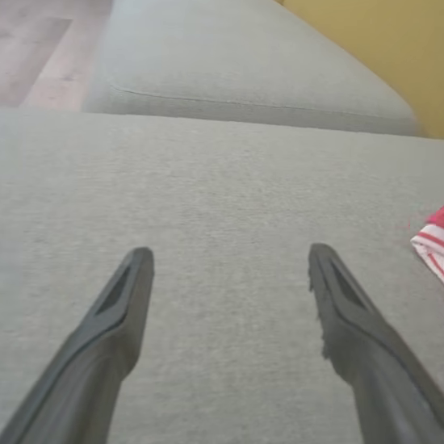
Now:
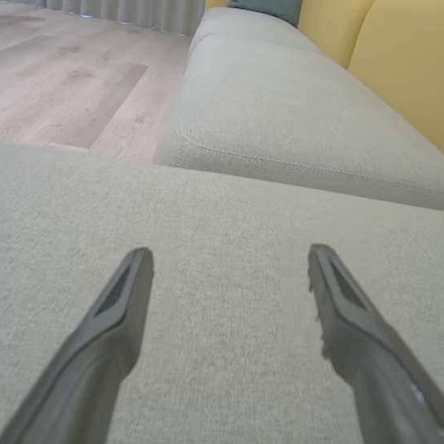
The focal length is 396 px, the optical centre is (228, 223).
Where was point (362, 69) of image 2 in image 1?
[297, 2]
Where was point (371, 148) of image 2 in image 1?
[311, 78]
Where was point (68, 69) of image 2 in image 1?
out of view
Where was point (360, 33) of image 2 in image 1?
out of view
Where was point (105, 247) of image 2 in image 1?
[13, 200]
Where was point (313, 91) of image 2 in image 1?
[247, 26]
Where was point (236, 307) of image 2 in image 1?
[170, 247]
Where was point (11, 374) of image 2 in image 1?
out of view
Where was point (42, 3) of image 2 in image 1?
out of view
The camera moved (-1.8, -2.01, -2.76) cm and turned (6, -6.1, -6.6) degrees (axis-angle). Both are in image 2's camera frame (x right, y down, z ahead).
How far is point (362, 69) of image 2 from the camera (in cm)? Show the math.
In image 1: (297, 2)
Lens distortion: small
Without the rotation = (297, 2) rotated by (-6, 6.1, 6.6) degrees = (359, 60)
Shift in y = 60 - 69 = -9 px, too small to triangulate
Depth by eye ≈ 139.6 cm
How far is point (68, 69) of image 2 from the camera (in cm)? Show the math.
In image 1: out of view, so can't triangulate
Depth by eye ≈ 195.4 cm
